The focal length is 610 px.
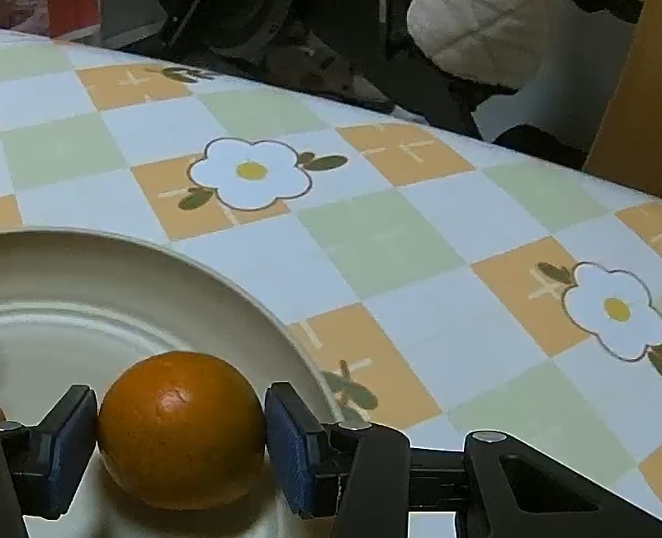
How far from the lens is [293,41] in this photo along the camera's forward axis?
1155 millimetres

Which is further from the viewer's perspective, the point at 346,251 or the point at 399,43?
the point at 399,43

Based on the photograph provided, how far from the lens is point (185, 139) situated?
0.974ft

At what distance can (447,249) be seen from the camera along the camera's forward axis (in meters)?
0.268

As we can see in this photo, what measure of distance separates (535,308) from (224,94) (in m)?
0.202

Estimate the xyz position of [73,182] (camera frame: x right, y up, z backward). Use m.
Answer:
(-0.116, 0.040, -0.261)

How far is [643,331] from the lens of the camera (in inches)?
9.89

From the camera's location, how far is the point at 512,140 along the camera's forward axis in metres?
1.124

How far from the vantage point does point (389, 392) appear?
21.2cm

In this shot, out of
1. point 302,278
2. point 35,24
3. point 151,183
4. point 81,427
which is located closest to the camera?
point 81,427

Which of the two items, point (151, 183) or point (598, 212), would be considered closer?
point (151, 183)

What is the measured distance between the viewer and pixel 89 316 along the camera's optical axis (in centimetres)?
19.8

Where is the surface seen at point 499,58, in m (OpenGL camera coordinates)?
(0.194, 0.224, -0.633)

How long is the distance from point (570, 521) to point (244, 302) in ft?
0.447

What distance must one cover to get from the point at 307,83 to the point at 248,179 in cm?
104.7

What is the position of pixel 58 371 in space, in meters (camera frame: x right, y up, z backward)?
(-0.087, -0.034, -0.184)

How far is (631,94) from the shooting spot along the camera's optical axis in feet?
1.460

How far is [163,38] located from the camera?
1293 mm

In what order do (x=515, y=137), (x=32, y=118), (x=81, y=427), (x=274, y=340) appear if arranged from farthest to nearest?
(x=515, y=137) → (x=32, y=118) → (x=274, y=340) → (x=81, y=427)

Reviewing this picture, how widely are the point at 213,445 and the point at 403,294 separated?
0.131 meters

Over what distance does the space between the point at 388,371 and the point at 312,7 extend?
3.259ft

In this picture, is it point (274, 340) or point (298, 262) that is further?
point (298, 262)

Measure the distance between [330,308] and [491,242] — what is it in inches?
3.52
